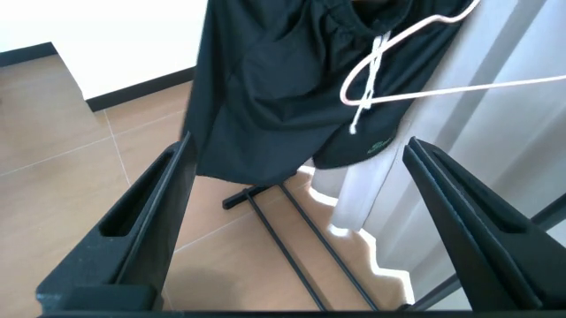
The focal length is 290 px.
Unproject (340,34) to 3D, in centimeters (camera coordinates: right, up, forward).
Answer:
(9.5, 20.5, 46.3)

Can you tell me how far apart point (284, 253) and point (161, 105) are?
47.26 inches

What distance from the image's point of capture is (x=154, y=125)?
164.0 cm

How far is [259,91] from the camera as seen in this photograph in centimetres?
51.5

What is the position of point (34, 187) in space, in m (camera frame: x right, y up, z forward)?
(-1.157, -0.132, 1.298)

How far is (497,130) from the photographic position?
0.568m

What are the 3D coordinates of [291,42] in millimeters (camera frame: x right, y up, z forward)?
(16, 198, 478)

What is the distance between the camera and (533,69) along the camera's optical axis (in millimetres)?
462

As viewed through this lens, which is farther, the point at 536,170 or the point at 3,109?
the point at 3,109

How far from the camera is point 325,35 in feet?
1.543

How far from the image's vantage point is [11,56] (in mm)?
1806

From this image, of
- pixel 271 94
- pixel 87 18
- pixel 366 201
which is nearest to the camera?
pixel 271 94

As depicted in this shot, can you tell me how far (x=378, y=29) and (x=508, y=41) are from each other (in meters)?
0.238

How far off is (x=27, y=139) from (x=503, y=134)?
6.679 ft

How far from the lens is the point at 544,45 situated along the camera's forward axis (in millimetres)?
434

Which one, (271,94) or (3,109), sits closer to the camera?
(271,94)

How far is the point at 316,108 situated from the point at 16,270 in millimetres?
1305

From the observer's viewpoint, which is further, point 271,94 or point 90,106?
point 90,106

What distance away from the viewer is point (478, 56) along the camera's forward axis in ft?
1.726

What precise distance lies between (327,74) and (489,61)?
0.300 m

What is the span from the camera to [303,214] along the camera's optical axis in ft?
4.336

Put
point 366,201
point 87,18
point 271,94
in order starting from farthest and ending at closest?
1. point 87,18
2. point 366,201
3. point 271,94

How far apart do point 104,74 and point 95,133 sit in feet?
1.167
